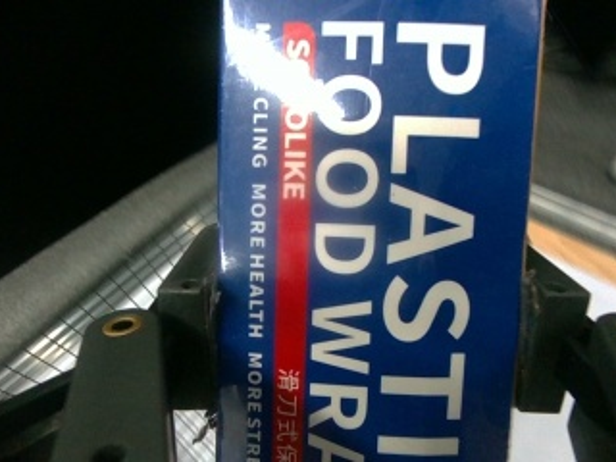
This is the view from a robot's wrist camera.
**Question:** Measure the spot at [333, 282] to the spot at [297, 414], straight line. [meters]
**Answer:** 0.023m

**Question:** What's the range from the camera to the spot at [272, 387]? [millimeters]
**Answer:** 70mm

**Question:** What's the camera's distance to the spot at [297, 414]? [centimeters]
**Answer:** 6.9cm

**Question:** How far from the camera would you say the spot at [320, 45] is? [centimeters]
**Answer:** 6.6cm

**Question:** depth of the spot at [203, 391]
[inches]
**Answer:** 2.8in

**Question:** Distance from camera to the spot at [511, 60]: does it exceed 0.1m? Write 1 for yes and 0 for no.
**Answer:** 0

